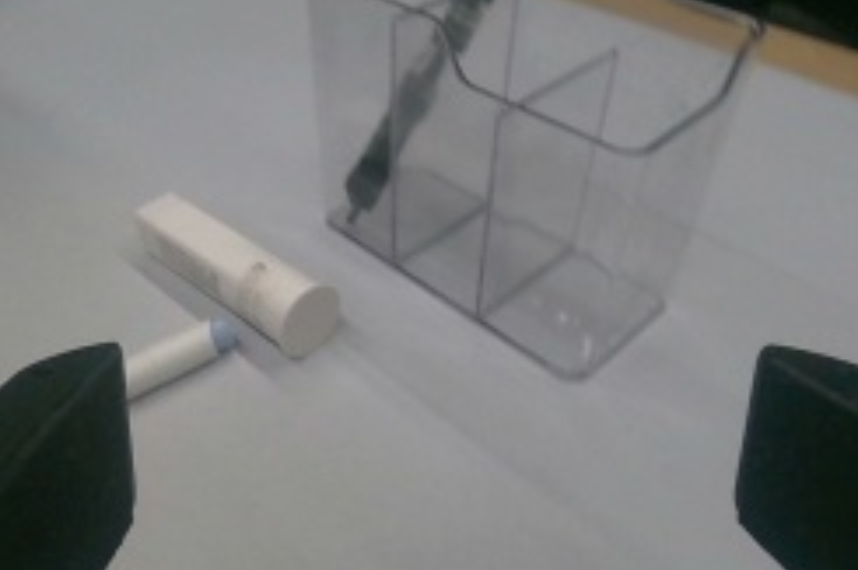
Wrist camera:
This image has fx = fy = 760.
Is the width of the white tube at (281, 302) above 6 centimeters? no
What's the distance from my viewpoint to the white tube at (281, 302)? 24.3 centimeters
